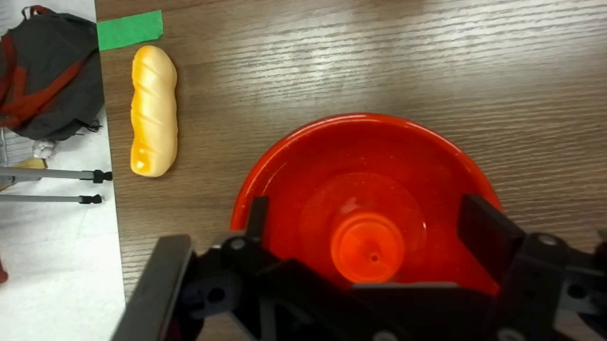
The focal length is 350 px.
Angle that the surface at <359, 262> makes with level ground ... 6 degrees
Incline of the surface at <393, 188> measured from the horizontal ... 6 degrees
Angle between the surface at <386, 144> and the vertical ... 25 degrees
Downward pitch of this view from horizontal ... 80 degrees
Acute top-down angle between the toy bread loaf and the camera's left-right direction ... 88 degrees
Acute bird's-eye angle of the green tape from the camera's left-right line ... 7 degrees
